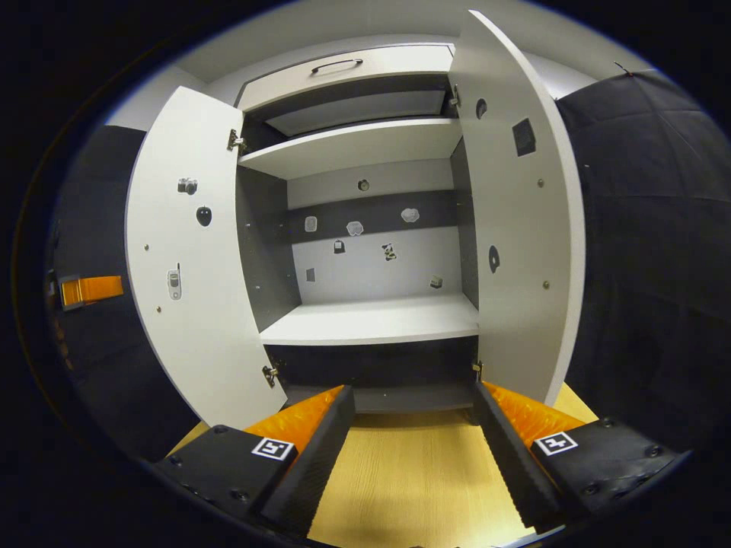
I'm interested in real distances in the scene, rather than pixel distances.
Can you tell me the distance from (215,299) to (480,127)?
1.717 feet

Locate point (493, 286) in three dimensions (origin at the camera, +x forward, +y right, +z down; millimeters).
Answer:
(307, 177, 20)

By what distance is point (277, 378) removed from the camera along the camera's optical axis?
0.515 metres

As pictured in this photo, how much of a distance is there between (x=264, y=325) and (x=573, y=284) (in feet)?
1.905

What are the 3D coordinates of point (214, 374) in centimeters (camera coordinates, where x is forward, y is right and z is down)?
(34.7, -28.7, 19.8)

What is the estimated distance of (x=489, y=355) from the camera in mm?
334

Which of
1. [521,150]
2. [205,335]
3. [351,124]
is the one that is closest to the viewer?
[521,150]

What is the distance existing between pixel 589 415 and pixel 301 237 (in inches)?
38.55

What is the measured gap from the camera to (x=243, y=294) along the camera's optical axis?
46.9 centimetres

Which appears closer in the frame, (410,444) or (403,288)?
(410,444)

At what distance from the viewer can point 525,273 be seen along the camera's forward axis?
20.0 centimetres

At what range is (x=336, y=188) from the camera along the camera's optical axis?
25.77 inches

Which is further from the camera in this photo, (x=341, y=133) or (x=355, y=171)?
(x=355, y=171)

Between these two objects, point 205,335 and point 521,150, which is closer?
point 521,150

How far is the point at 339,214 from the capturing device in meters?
0.667

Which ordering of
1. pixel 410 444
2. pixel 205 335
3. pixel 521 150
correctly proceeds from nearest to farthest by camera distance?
pixel 521 150, pixel 205 335, pixel 410 444

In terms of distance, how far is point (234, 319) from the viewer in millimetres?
426

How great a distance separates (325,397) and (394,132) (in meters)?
0.499

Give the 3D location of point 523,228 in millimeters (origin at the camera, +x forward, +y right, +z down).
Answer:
(193, 148, -51)

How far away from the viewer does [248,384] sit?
0.409 metres

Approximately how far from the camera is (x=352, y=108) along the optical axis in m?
0.527

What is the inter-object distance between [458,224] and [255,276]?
52.5 centimetres

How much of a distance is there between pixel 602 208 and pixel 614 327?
1.687 ft
